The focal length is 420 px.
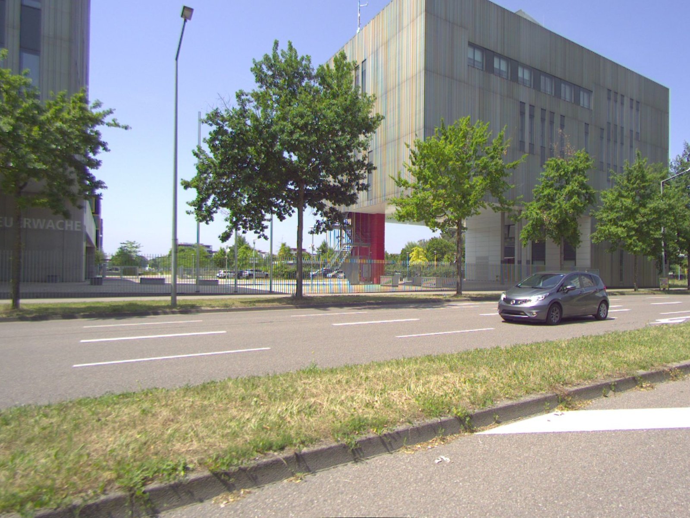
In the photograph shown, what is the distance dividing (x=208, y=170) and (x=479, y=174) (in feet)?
58.5

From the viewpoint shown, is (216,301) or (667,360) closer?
(667,360)

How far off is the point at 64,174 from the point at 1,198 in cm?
2513

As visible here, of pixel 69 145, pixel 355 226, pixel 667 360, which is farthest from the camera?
pixel 355 226

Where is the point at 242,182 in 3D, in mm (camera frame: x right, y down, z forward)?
(-4135, -2962, 17468)

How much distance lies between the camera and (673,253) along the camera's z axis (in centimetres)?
4011

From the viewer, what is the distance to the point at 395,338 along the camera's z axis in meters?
8.56

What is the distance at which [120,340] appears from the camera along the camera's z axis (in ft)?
28.6

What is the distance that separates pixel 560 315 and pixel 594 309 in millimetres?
1203

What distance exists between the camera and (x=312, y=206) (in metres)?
24.2

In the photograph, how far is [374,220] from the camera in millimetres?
43528

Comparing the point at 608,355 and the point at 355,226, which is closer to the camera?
the point at 608,355

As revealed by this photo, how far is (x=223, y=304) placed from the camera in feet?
55.0

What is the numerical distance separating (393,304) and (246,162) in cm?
847

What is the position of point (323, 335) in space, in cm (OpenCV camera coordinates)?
(-45, 156, 900)

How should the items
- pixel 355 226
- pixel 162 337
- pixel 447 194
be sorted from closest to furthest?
pixel 162 337, pixel 447 194, pixel 355 226

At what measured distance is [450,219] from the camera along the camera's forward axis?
1017 inches

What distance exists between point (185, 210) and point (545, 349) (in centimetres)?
1664

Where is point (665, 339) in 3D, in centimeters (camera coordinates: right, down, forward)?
(565, 136, 717)

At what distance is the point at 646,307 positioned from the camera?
50.2 feet

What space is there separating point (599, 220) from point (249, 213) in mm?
31113

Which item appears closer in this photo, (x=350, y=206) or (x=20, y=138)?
(x=20, y=138)

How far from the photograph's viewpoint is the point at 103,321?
40.6 ft
